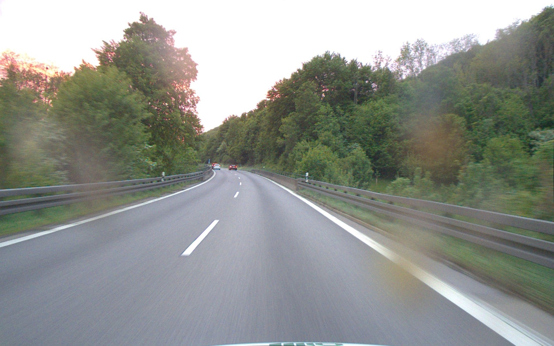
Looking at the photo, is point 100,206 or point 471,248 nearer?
point 471,248

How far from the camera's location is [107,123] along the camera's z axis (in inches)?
945

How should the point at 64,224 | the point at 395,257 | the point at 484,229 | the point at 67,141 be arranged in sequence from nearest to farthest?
1. the point at 484,229
2. the point at 395,257
3. the point at 64,224
4. the point at 67,141

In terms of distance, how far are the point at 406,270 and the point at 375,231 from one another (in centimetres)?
513

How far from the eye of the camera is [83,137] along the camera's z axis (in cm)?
2504

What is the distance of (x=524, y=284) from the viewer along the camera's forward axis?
6044mm

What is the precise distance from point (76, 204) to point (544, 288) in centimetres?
1498

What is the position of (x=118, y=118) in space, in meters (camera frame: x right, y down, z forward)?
(-9.24, -2.77, 26.43)

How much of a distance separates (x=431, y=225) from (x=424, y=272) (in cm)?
265

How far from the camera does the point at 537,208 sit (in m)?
14.1

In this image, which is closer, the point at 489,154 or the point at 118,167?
the point at 118,167

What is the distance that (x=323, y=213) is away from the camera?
17469 mm

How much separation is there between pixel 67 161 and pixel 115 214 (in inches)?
389

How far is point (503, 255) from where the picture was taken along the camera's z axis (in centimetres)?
710

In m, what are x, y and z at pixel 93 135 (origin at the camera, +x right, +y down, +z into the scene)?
(-9.96, -1.75, 24.69)

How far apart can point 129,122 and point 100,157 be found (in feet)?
10.1

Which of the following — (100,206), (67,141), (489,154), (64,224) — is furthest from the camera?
(489,154)

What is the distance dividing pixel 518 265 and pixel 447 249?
76.0 inches

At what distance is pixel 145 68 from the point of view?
160 ft

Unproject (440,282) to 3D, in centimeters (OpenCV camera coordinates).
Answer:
(227, 152, 665)

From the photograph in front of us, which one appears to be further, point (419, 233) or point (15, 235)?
point (15, 235)

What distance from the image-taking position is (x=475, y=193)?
29919 millimetres

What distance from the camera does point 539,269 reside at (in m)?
6.11
